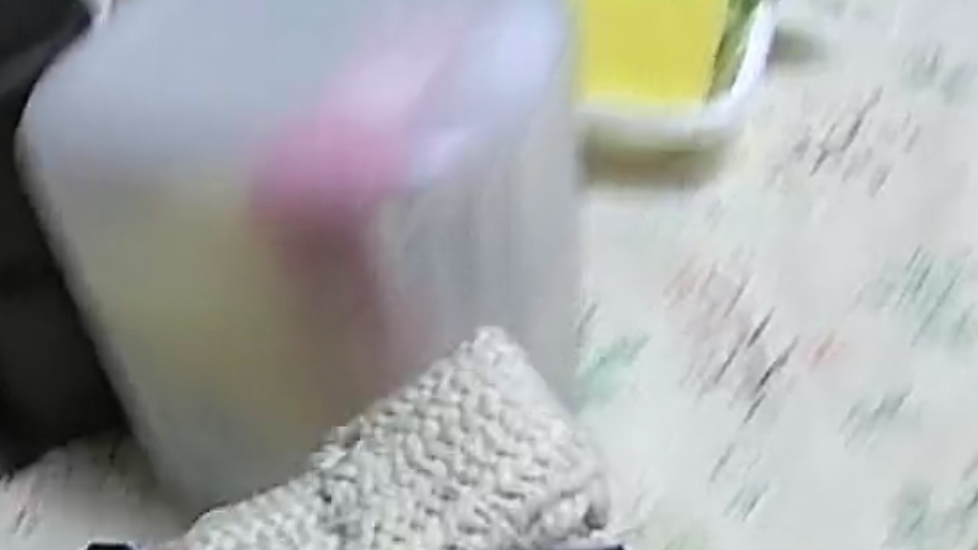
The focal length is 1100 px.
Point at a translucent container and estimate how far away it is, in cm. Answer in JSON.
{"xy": [301, 171], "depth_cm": 19.1}
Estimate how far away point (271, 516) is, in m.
0.12
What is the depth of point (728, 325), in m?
0.31
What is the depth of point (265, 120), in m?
0.20
